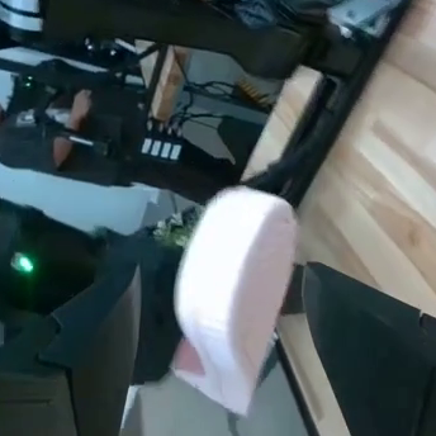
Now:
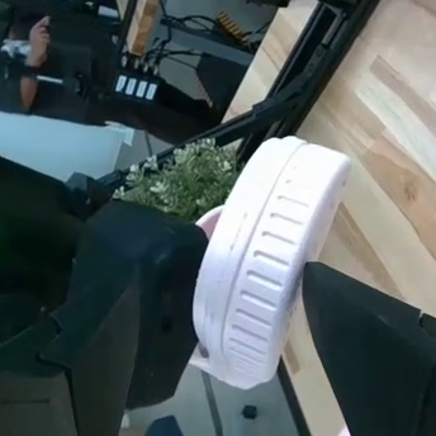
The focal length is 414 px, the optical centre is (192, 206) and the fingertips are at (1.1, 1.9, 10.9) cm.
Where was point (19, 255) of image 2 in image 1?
[57, 287]
